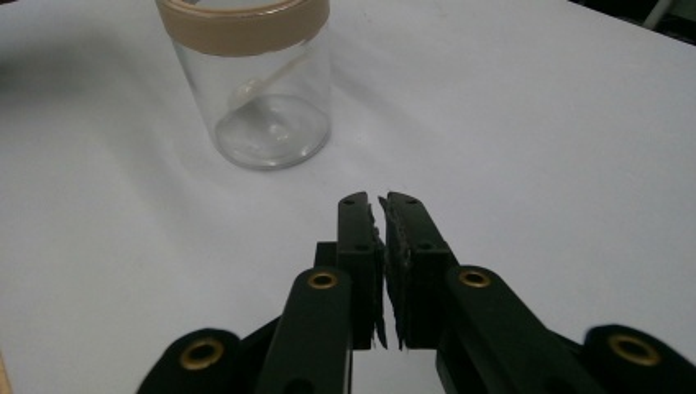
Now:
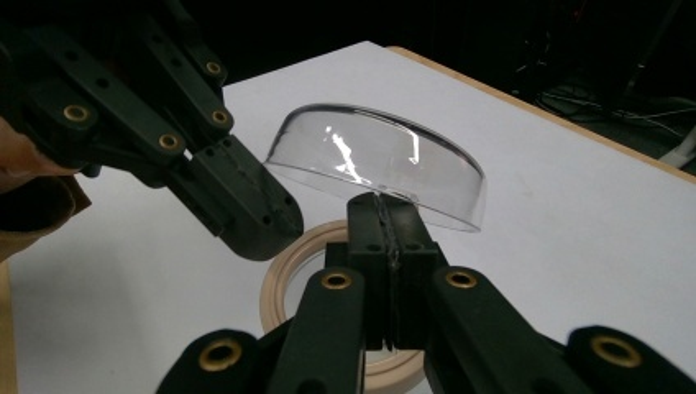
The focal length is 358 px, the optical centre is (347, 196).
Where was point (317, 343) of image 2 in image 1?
on the gripper
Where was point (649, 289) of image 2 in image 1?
[533, 73]
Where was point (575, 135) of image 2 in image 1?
out of view
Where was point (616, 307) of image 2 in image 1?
[504, 84]
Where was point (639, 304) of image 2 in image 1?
[523, 82]
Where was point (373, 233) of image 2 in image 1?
on the gripper
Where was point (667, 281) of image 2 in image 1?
[549, 68]
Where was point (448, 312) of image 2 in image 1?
on the gripper
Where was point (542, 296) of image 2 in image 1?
[443, 79]
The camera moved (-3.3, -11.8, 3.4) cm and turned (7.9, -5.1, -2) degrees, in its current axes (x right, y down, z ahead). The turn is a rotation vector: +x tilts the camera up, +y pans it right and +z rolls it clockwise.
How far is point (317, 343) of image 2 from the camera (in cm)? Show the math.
Same point in image 1: it moves with the camera, so can't triangulate
Depth by eye ≈ 5.2 cm
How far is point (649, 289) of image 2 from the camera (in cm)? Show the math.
Same point in image 1: (533, 73)
Lens distortion: small
Without the rotation = (533, 73) rotated by (-7.9, 5.1, 2) degrees = (571, 128)
Shift in y = 128 − 289 = -161 px
Pixels from centre = 128 − 196 = -68 px
Depth = (focal length × move down − pixels from centre × move ahead) / shift = (358 × (-11.8) − (-68) × 3.4) / (-161) = (-4224.4 − (-231.2)) / (-161) = -3993.2 / (-161) = 24.8 cm
